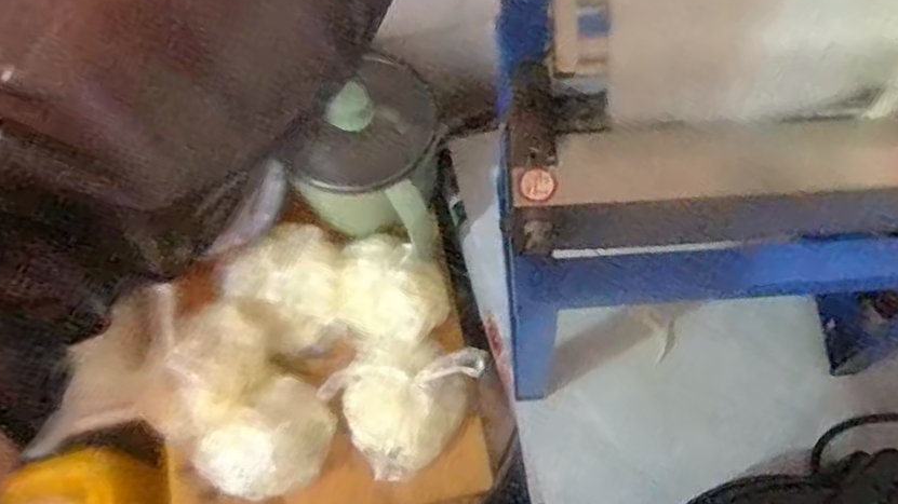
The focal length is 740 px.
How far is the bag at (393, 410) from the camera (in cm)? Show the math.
Edge pixels: (320, 393), (472, 393)
Actual span ≈ 16.0 cm
Apparent span = 472 − 320 = 152 px
Distance from the camera = focal length × actual span / apparent span = 740 × 16.0 / 152 = 77.9 cm
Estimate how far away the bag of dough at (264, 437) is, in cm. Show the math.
Edge pixels: (212, 489), (327, 401)
Actual span ≈ 14.8 cm
Apparent span = √((327 − 212)² + (489 − 401)²) = 145 px
Distance from the camera = focal length × actual span / apparent span = 740 × 14.8 / 145 = 75.5 cm
